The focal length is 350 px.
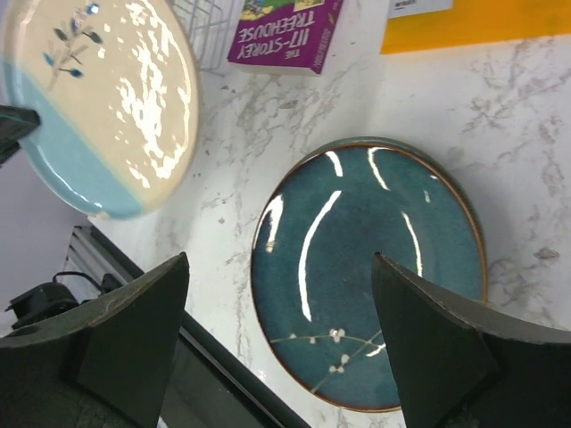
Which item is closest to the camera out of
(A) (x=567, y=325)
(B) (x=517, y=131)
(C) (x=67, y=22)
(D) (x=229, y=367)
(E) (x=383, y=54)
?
(A) (x=567, y=325)

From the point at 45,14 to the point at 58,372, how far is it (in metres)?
0.334

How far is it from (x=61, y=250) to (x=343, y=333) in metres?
0.723

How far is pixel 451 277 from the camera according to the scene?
0.245 metres

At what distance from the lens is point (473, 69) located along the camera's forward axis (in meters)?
0.275

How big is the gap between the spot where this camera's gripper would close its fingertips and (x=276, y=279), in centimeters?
20.3

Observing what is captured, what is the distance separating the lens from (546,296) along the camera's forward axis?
0.231 metres

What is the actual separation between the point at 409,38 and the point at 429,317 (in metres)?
0.283

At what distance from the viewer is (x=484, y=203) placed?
0.261m

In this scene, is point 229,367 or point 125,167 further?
point 229,367

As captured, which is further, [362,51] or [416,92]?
[362,51]

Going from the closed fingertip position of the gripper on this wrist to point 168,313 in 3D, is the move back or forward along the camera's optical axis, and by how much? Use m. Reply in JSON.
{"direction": "back", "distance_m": 0.028}

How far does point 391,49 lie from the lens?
12.41 inches

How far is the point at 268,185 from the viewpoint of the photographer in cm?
40.6

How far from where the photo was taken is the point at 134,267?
589 mm

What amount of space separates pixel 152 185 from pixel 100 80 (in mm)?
94

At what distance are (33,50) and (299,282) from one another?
0.315 m

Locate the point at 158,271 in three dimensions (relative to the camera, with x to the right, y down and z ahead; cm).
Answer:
(-4.4, 2.0, 12.3)

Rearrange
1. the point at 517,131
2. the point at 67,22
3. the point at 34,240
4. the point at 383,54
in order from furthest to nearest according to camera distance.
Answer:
the point at 34,240 > the point at 383,54 > the point at 67,22 > the point at 517,131

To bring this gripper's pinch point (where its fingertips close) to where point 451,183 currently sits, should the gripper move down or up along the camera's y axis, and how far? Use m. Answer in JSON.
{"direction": "up", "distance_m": 0.043}

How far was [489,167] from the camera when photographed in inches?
10.26

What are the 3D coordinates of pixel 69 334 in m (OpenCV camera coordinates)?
(-0.043, 0.024, 0.069)

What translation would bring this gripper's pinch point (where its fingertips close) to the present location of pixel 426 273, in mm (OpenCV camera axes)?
(112, 24, 119)

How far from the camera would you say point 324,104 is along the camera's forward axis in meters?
0.366

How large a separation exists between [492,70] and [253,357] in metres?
0.358

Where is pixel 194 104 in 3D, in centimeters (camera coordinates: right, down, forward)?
(-6.5, -8.1, 25.5)
